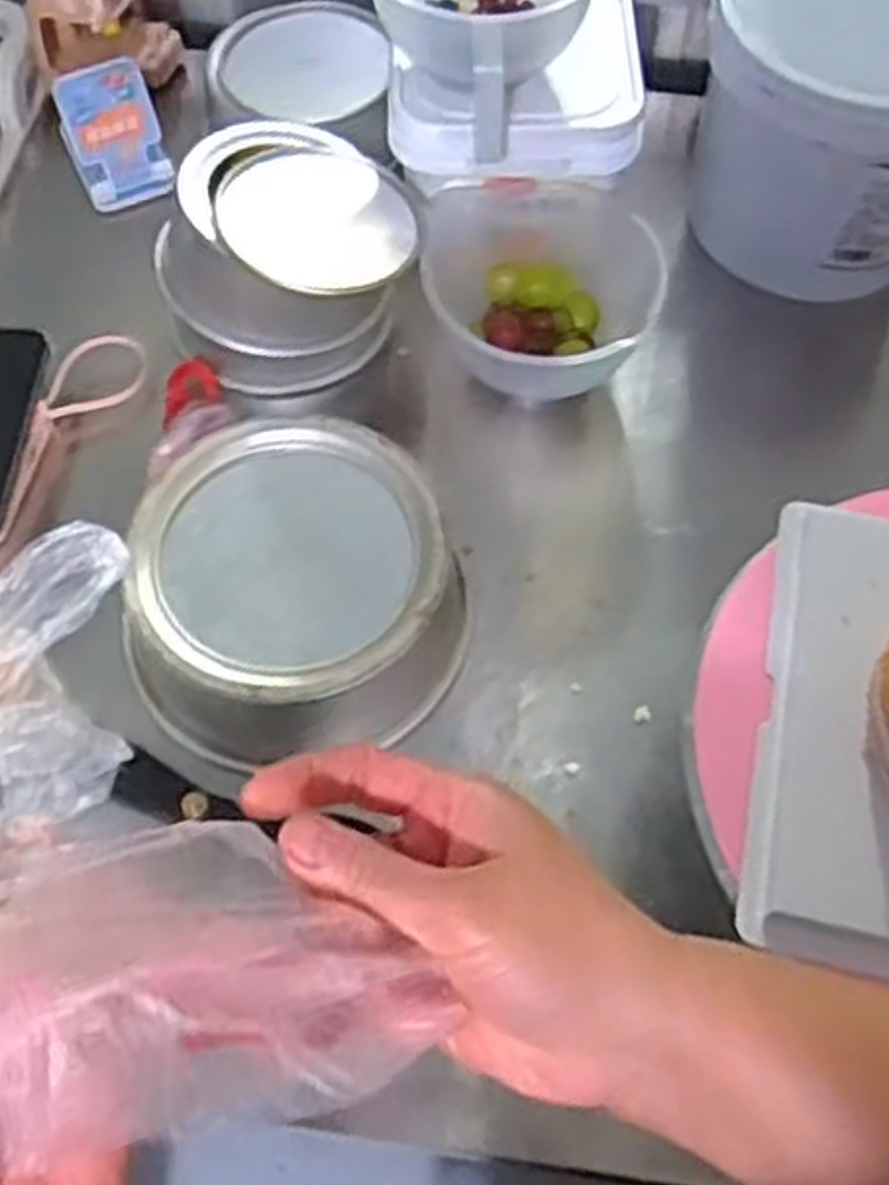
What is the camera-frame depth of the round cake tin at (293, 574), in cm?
74.5
